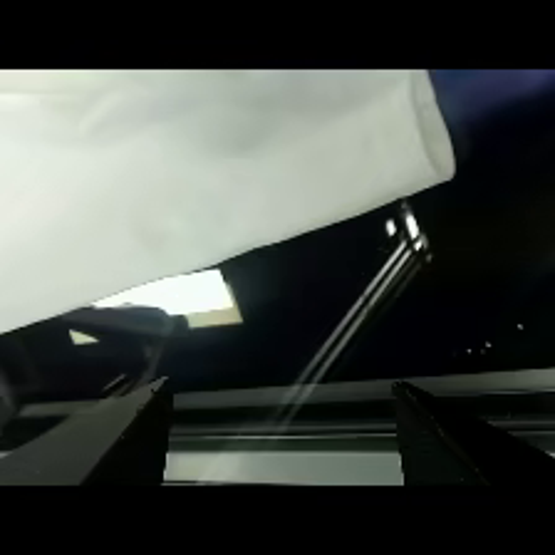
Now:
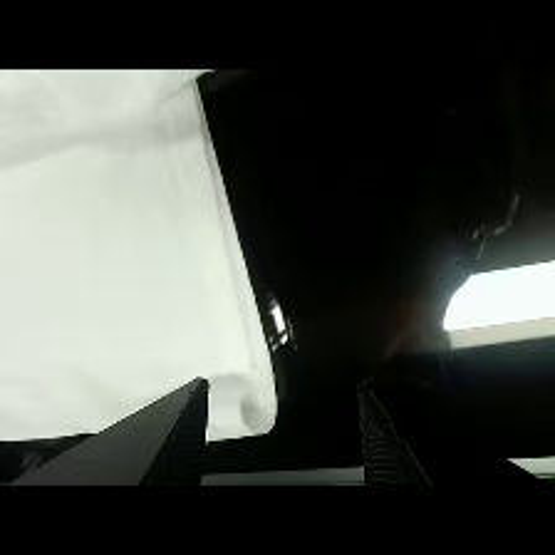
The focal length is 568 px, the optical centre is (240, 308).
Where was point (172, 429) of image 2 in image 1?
on the gripper
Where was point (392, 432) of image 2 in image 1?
on the gripper
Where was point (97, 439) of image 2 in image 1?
on the gripper
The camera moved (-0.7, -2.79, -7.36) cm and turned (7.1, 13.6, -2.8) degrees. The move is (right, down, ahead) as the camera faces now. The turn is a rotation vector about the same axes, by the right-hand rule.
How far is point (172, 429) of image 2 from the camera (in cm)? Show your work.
Match in image 1: it moves with the camera, so can't triangulate
Estimated depth: about 13.0 cm
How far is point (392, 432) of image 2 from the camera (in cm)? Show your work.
Match in image 1: it moves with the camera, so can't triangulate
Estimated depth: about 13.3 cm
